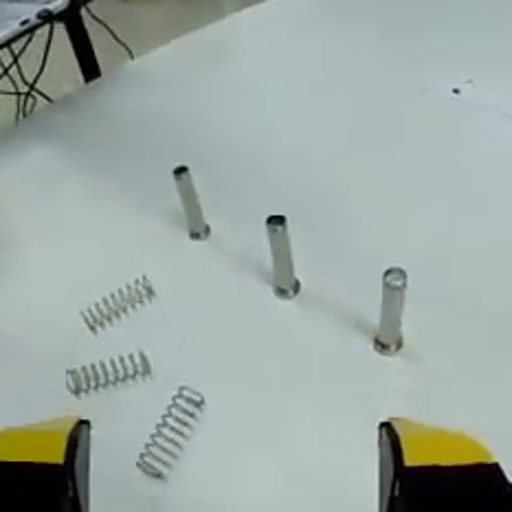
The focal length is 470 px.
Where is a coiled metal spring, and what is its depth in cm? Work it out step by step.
Position in the image: (135, 293)
Endpoints: (87, 322), (151, 284)
Size in pixels = sqrt((151 - 87)^2 + (322 - 284)^2) = 74 px
Real size ≈ 5.2 cm
Distance = focal length * real size / size in pixels = 470 * 5.2 / 74 = 33.0 cm
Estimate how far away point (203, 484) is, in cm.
20.5
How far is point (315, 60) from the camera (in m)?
0.572
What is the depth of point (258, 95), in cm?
51.7
